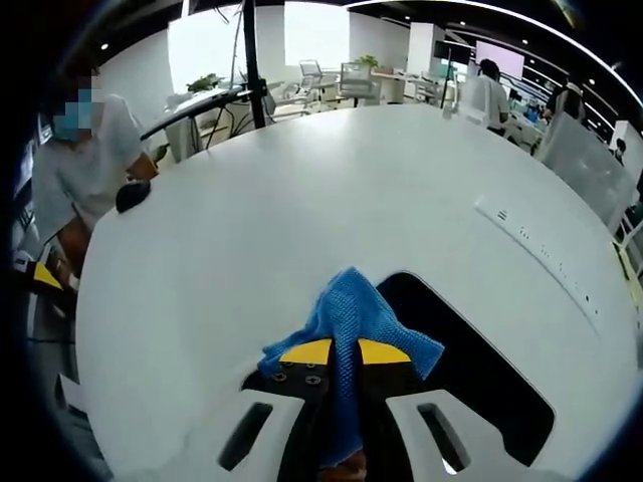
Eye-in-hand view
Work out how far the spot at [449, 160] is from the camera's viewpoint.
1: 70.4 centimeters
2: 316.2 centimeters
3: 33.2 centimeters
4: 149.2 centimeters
3
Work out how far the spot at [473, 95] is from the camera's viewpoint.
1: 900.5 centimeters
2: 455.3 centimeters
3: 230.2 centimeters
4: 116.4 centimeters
4
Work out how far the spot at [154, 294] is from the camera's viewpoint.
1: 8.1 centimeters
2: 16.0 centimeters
2
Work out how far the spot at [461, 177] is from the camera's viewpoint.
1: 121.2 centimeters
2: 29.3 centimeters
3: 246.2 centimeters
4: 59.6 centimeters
2
